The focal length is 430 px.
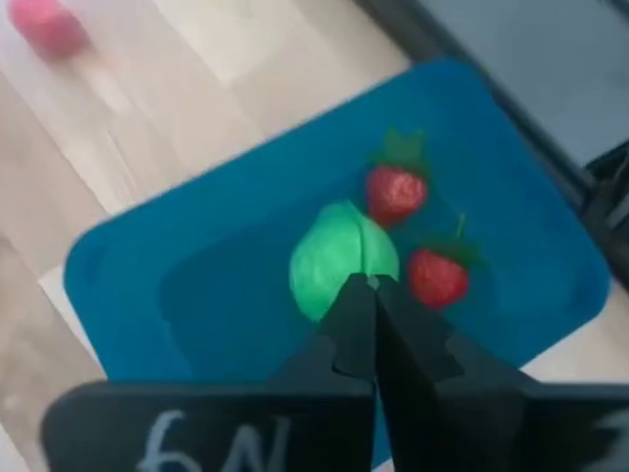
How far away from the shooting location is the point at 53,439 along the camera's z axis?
0.036 meters

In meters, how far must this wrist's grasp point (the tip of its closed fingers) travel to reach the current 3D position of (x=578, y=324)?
0.110

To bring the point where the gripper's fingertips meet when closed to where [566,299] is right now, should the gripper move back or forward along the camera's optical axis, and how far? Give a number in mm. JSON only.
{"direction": "forward", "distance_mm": 66}

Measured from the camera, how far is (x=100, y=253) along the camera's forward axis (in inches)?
6.63

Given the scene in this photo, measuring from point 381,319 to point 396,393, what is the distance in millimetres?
14

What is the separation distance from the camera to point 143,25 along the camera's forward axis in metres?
0.258

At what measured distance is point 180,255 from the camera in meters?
0.224

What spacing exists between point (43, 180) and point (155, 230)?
0.300 ft

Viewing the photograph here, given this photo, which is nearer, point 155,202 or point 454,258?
point 155,202

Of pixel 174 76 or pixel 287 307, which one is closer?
pixel 287 307

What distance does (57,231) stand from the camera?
22.6 cm

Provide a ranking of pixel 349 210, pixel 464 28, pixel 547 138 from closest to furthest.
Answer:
pixel 349 210 → pixel 547 138 → pixel 464 28

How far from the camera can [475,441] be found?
0.159 ft

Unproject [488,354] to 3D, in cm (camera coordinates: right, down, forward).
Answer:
(2.8, 1.9, 6.7)

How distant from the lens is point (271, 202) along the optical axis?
230 millimetres

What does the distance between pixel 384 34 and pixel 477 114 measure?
11.3cm

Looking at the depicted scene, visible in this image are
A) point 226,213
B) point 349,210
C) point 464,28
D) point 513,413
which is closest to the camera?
point 513,413

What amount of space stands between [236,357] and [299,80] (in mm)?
163

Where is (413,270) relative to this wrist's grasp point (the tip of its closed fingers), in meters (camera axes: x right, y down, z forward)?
(0.035, -0.001, 0.100)

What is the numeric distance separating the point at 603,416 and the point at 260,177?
180 millimetres

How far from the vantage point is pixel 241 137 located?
0.246 metres

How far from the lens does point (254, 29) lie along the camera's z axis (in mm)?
263

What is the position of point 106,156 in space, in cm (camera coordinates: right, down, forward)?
(-11.5, -4.4, 23.7)

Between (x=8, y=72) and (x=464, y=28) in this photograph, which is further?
(x=464, y=28)

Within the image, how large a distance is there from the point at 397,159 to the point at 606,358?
0.161m

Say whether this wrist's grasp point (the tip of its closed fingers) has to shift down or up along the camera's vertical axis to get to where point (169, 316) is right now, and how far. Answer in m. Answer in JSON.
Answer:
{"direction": "down", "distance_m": 0.023}

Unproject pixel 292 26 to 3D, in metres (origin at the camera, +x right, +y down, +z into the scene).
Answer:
(-0.013, -0.131, 0.265)
